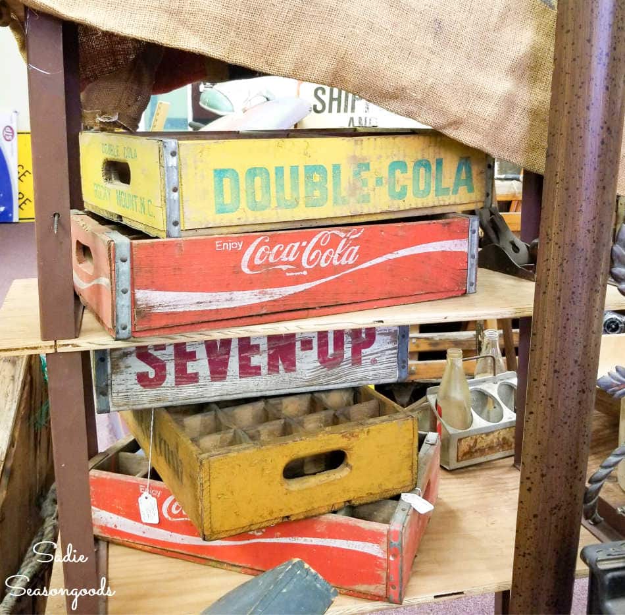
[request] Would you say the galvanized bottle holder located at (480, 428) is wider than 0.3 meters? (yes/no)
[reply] no
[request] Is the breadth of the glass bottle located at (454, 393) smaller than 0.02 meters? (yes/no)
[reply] no
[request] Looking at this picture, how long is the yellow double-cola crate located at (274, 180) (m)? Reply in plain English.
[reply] 0.51 meters end to end.
